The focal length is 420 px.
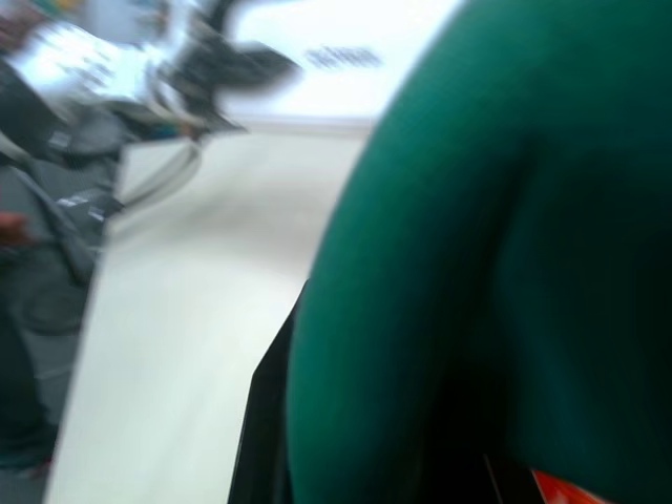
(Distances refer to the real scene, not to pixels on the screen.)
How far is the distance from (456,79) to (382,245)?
0.02 m

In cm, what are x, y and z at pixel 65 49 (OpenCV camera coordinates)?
(-19.6, -14.9, 30.3)

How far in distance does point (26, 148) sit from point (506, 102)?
0.38 metres

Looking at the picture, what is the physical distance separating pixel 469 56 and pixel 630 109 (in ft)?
0.07

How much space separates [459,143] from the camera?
5.5 cm

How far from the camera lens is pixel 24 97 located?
11.99 inches

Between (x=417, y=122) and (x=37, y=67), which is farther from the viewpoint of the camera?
(x=37, y=67)

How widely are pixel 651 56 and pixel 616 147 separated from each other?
0.036 feet

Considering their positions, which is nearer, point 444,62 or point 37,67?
point 444,62

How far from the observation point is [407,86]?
5.8 centimetres

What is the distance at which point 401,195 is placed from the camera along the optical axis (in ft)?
0.18

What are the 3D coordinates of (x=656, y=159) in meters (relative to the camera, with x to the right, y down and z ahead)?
(0.042, -0.012, 0.053)

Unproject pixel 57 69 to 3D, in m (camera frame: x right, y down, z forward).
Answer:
(-0.201, -0.134, 0.301)

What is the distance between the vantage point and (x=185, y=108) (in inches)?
10.35

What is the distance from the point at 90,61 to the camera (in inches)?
11.85

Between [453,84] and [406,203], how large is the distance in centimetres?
1.7

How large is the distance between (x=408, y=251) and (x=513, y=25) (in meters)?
0.03

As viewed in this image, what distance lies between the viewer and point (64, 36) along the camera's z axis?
0.31 metres

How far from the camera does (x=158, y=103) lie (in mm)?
279

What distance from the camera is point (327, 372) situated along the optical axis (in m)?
0.06
